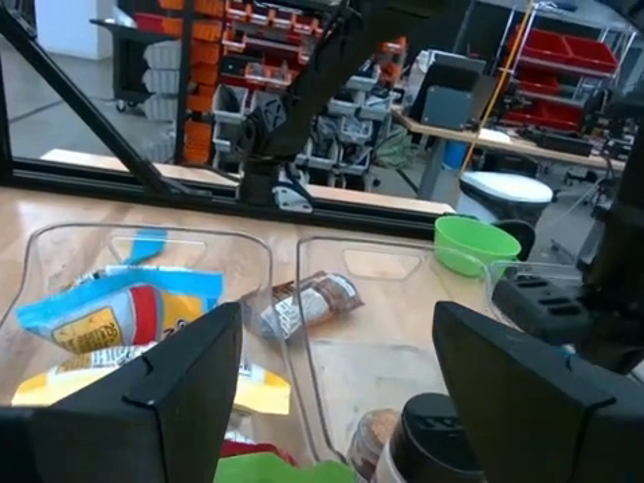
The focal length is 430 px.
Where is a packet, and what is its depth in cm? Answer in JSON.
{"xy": [124, 307], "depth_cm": 26.1}
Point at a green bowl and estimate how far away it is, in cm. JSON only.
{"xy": [487, 239], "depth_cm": 63.5}
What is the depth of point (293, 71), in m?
2.159
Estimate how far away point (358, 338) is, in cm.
42.9
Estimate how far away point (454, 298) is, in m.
0.530
